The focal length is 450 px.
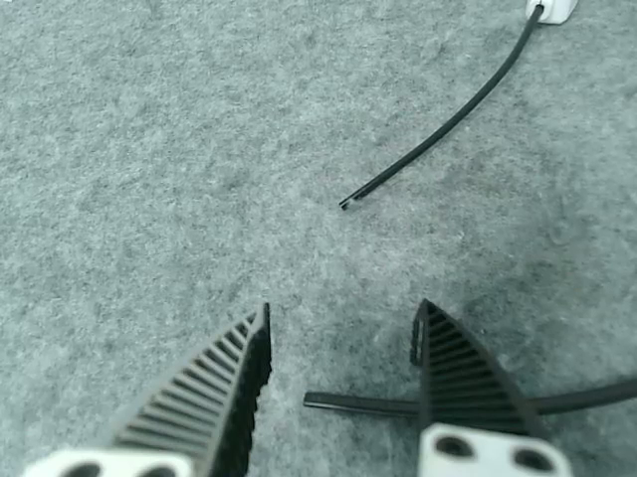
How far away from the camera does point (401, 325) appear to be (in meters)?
0.168

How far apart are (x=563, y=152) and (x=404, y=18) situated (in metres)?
0.107

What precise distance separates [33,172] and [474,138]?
0.219 meters

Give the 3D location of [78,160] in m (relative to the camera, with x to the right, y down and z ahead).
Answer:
(-0.122, -0.041, 0.231)

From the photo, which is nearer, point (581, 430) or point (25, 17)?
point (581, 430)

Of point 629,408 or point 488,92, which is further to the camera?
point 488,92

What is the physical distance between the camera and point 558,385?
15.1 centimetres

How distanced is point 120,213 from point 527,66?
0.201 meters

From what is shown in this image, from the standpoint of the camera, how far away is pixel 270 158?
21.0 centimetres

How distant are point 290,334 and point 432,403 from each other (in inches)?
3.54

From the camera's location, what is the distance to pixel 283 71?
23.1 cm

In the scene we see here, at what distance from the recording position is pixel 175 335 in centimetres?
18.3

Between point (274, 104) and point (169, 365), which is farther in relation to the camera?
point (274, 104)

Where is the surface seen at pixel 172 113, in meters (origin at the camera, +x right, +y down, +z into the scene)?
(-0.074, -0.065, 0.233)

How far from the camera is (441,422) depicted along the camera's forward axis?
8.5 centimetres

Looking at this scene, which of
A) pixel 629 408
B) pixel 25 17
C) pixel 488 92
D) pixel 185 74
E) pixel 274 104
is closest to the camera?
pixel 629 408

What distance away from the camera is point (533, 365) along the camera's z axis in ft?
0.507

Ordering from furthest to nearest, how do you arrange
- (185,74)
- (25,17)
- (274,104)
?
(25,17) > (185,74) > (274,104)

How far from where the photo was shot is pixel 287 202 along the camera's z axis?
0.199 m

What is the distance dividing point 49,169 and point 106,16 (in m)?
0.112

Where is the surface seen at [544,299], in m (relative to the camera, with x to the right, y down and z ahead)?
(0.083, 0.022, 0.163)

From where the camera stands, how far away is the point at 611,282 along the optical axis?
16.1cm

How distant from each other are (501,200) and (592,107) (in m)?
0.060
